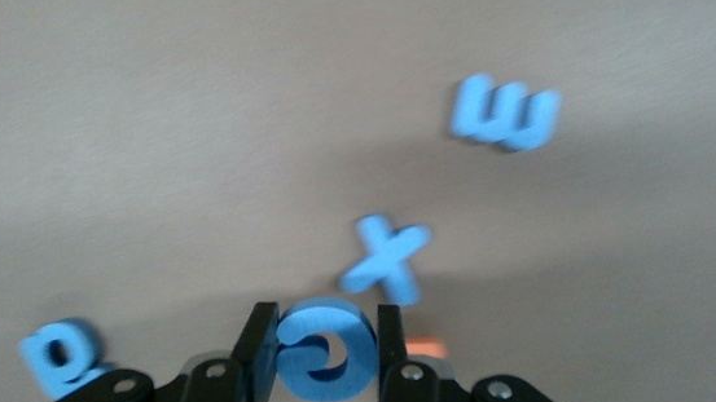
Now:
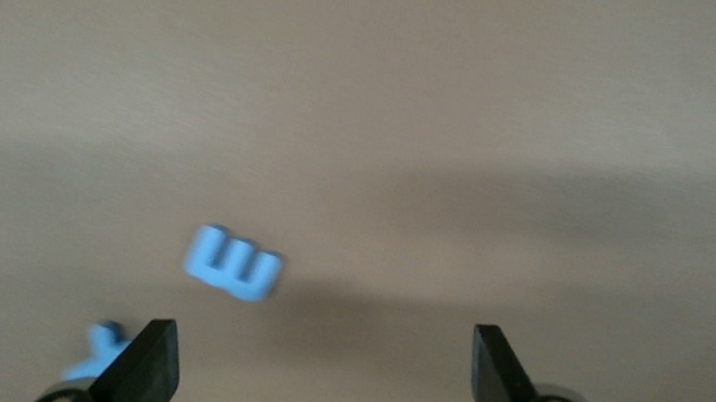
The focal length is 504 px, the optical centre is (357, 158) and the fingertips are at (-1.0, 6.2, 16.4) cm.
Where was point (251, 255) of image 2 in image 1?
[526, 96]
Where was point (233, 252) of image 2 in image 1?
[505, 98]
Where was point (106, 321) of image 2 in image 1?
[377, 214]
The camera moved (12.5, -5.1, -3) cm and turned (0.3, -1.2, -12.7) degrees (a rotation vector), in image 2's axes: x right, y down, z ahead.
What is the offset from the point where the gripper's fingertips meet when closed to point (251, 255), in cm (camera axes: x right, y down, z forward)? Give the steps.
In image 1: (526, 96)
Lens distortion: small
Corrected for the turn = (526, 96) rotated by (-0.3, 1.2, 12.7) degrees = (547, 138)
Disparity in x = 547 - 251 = 296 px
Pixels from centre = 547 - 357 = 190 px
Depth = (focal length · move right - pixels from centre · move ahead) / disparity = (504 · 12.5 - 190 · (-3)) / 296 = (6300 - (-570)) / 296 = 6870 / 296 = 23.2 cm
Right of the camera = (x - centre x) · depth / focal length = (251 - 357) · 23.2 / 504 = -4.9 cm
Down from the camera = (y - centre y) · depth / focal length = (255 - 158) · 23.2 / 504 = 4.5 cm
From the fingertips = (right, down, depth) - fingertips = (-4.9, 4.5, 23.2) - (-1.0, 6.2, 16.4) = (-3.9, -1.7, 6.8) cm
Would closing now pinch that exact spot? no
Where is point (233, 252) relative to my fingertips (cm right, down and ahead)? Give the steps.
In image 1: (505, 98)
Lens distortion: small
Corrected for the turn = (505, 98) rotated by (-0.3, 1.2, 12.7) degrees = (526, 136)
Disparity in x = 526 - 233 = 293 px
Pixels from centre = 526 - 357 = 169 px
Depth = (focal length · move right - pixels from centre · move ahead) / disparity = (504 · 12.5 - 169 · (-3)) / 293 = (6300 - (-507)) / 293 = 6807 / 293 = 23.2 cm
Right of the camera = (x - centre x) · depth / focal length = (233 - 357) · 23.2 / 504 = -5.7 cm
Down from the camera = (y - centre y) · depth / focal length = (252 - 158) · 23.2 / 504 = 4.3 cm
From the fingertips = (right, down, depth) - fingertips = (-5.7, 4.3, 23.2) - (-1.0, 6.2, 16.4) = (-4.7, -1.9, 6.8) cm
Would closing now pinch that exact spot? no
